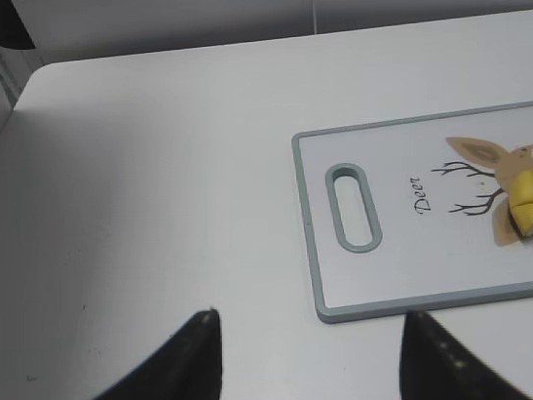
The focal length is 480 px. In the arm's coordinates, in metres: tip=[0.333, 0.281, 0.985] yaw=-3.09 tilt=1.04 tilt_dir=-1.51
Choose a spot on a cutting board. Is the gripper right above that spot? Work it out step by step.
Cutting board: at (442, 246)
Spot straight below the gripper: below the picture
Gap right in the picture ≈ 0.114 m
Gap up in the picture ≈ 0.192 m
Picture right, in the arm's axes = (cos(yaw), sin(yaw)) = (cos(-3.09), sin(-3.09)) = (-0.999, -0.052)
Picture up, in the arm's axes = (-sin(yaw), cos(yaw)) = (0.052, -0.999)
Move = gap right * picture right + gap up * picture up = 0.114 * (-0.999, -0.052) + 0.192 * (0.052, -0.999) = (-0.104, -0.198) m
Target = tip + move = (0.333, 0.281) + (-0.104, -0.198) = (0.229, 0.083) m
Distance to move = sqrt((-0.104)^2 + (-0.198)^2) = 0.224 m
Lined up (within 0.02 m)? 0.224 >= 0.02, so no
